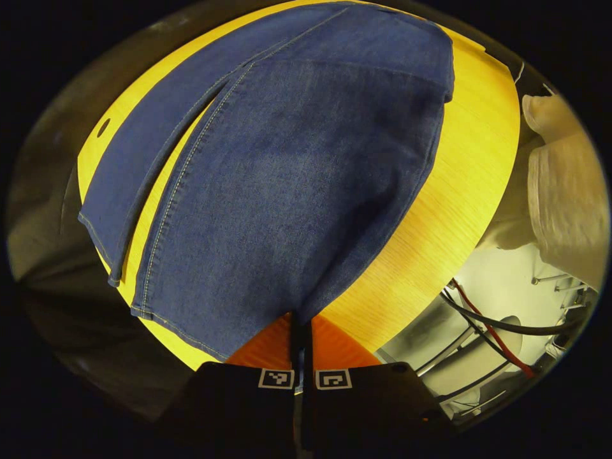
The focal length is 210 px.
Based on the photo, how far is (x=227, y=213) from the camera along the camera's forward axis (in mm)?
137

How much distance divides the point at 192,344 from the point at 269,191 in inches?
6.76

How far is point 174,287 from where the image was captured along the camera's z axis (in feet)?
0.47

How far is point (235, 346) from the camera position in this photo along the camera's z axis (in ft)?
0.44

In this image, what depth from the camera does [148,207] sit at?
15.2cm

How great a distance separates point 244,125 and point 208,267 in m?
0.13

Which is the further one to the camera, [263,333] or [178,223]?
[178,223]

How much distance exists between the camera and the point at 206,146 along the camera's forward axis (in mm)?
141

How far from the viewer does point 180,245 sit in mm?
142

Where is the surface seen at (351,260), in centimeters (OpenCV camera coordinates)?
(2.9, 2.2, 12.4)

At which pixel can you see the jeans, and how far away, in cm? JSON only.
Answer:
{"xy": [294, 191], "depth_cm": 13.1}

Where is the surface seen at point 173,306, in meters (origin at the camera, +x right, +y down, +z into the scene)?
(-0.118, 0.078, 0.142)

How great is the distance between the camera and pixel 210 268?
139 millimetres

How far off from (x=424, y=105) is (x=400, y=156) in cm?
6.6

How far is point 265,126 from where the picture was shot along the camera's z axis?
0.440 feet

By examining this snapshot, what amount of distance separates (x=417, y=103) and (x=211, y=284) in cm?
23.0

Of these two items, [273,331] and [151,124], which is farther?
[151,124]
